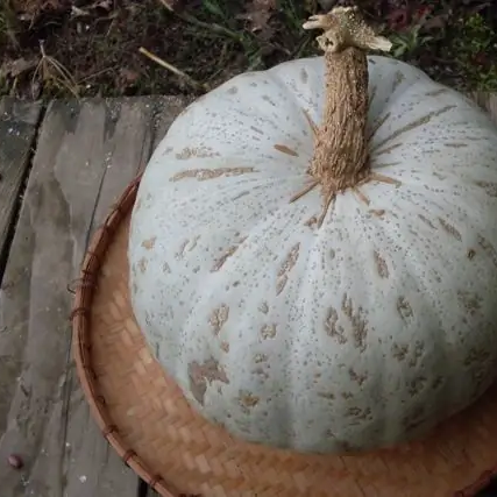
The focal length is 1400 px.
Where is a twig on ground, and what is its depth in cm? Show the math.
Pixel: (172, 69)
Opposite edges: (140, 49), (207, 90)
Span in the image = sqrt((207 - 140)**2 + (90 - 49)**2) = 79 px
Physical span ~ 8.3 cm
Distance from the camera = focal length * physical span / span in the image = 1400 * 8.3 / 79 = 147.1 cm
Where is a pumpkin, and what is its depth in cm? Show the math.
Pixel: (334, 248)
Opposite edges: (212, 419), (446, 87)
Span in the image = sqrt((446 - 212)**2 + (419 - 87)**2) = 406 px
Physical span ~ 27.9 cm
Distance from the camera = focal length * physical span / span in the image = 1400 * 27.9 / 406 = 96.2 cm
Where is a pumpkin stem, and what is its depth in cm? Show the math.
Pixel: (343, 103)
Opposite edges: (320, 221), (348, 7)
Span in the image = sqrt((348 - 320)**2 + (221 - 7)**2) = 216 px
Physical span ~ 14.6 cm
Distance from the camera = focal length * physical span / span in the image = 1400 * 14.6 / 216 = 94.6 cm
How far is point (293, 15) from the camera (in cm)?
151.1
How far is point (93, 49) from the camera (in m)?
1.498
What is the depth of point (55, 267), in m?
1.184
